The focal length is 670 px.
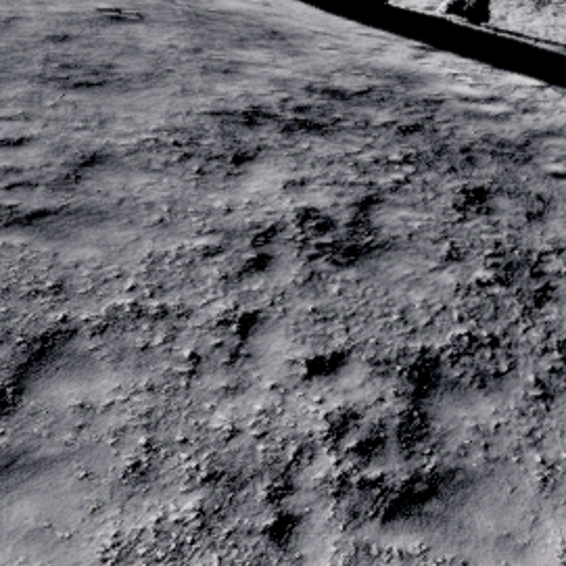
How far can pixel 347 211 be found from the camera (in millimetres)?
10401

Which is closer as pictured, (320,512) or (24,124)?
(320,512)

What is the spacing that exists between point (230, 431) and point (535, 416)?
3.51 metres

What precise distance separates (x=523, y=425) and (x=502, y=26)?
39.0m

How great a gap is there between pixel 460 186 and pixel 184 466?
7.79 meters

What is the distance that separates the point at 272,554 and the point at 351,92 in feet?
36.4

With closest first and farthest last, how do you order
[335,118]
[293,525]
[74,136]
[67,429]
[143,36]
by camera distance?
[293,525]
[67,429]
[74,136]
[335,118]
[143,36]

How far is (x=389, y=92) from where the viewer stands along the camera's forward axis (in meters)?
15.1

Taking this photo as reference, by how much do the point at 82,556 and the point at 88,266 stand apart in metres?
3.94

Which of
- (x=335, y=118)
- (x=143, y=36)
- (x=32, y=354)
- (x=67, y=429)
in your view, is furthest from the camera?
(x=143, y=36)

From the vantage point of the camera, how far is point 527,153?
13.7 m

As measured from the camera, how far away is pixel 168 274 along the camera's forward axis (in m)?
8.37

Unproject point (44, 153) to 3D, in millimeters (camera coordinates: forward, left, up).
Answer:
(10172, 3335, 1727)

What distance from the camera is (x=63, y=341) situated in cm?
715

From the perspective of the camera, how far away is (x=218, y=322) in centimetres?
780

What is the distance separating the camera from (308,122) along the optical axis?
12.9m

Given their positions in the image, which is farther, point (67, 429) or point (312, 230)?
point (312, 230)

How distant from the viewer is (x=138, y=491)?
18.8 feet

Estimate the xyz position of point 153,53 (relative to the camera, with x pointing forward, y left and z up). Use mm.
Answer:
(13937, 2418, 4222)

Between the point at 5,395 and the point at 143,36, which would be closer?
the point at 5,395

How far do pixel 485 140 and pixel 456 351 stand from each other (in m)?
7.05

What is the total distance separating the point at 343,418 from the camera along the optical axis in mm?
6857

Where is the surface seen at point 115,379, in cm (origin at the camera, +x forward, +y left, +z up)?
(683, 168, -101)
